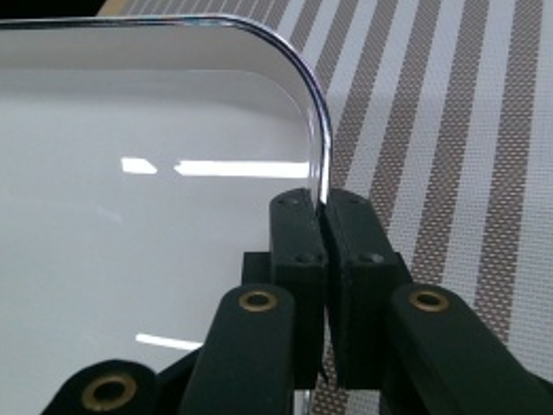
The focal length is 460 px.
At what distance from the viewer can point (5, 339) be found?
16.1 centimetres

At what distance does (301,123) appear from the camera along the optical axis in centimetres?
12.2

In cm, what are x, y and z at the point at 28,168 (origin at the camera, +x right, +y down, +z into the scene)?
(-8.6, -1.4, 16.0)

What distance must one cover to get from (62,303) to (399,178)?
134mm

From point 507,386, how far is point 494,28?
0.20 metres

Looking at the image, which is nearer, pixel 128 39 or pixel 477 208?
pixel 128 39

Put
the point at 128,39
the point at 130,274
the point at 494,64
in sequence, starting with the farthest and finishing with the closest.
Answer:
the point at 494,64 > the point at 130,274 > the point at 128,39

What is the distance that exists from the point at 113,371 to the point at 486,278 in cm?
13.5

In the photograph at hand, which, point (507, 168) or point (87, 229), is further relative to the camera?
point (507, 168)

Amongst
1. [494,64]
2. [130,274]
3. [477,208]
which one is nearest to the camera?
[130,274]

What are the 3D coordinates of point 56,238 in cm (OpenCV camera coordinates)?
(-7.4, 1.0, 15.6)

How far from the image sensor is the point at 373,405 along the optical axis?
150 millimetres

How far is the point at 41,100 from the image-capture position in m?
0.16

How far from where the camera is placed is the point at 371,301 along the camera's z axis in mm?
75

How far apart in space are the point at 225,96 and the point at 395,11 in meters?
0.15

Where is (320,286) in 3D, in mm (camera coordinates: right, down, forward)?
(7, 13, 76)

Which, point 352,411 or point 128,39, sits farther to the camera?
point 352,411

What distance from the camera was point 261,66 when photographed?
0.12 meters

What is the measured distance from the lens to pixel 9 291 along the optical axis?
0.16 metres

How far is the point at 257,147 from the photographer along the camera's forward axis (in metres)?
0.13

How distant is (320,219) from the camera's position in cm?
9.5

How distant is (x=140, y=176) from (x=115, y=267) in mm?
30

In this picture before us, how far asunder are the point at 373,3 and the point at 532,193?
5.49 inches
